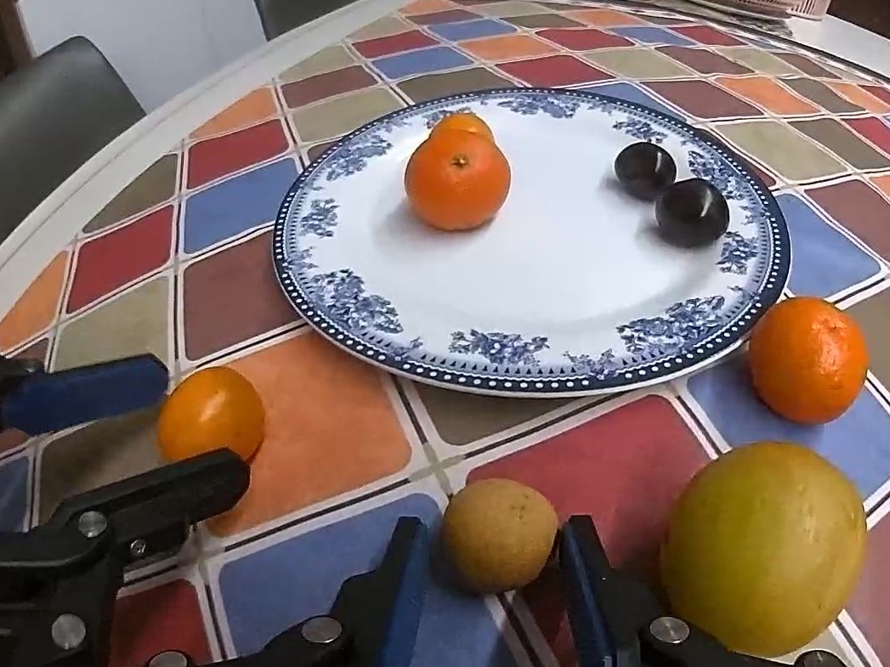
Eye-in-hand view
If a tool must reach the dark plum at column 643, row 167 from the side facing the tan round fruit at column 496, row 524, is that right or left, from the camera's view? Left
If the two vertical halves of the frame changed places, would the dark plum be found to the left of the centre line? Yes
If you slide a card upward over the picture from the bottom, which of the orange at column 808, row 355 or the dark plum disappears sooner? The orange
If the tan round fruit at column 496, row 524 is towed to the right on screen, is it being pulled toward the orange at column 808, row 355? Yes
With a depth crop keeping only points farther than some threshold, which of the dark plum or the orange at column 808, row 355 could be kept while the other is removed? The dark plum
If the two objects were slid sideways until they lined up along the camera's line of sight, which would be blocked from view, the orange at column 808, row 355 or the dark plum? The dark plum
